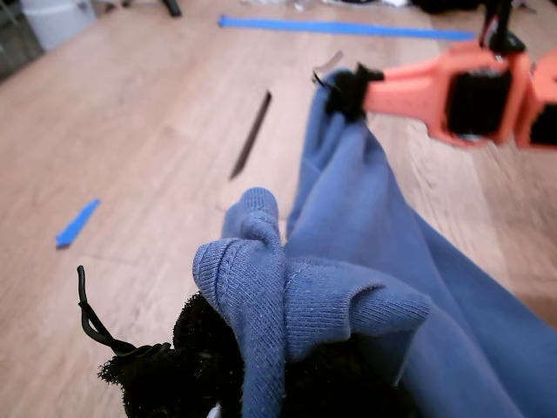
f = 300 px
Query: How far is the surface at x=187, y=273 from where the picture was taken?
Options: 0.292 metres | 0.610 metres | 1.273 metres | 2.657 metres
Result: 0.292 metres
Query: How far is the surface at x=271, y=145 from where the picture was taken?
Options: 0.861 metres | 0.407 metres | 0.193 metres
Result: 0.407 metres
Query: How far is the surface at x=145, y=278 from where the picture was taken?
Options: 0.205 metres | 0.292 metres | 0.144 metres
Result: 0.292 metres
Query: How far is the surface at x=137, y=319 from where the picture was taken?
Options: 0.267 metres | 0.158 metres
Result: 0.267 metres
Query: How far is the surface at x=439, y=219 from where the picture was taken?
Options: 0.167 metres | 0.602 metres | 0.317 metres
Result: 0.317 metres
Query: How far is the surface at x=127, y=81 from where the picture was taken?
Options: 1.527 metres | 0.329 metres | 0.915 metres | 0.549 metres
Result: 0.549 metres
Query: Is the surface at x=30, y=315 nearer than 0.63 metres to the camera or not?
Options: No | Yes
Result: Yes
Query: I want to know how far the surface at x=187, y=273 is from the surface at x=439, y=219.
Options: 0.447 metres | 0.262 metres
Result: 0.262 metres
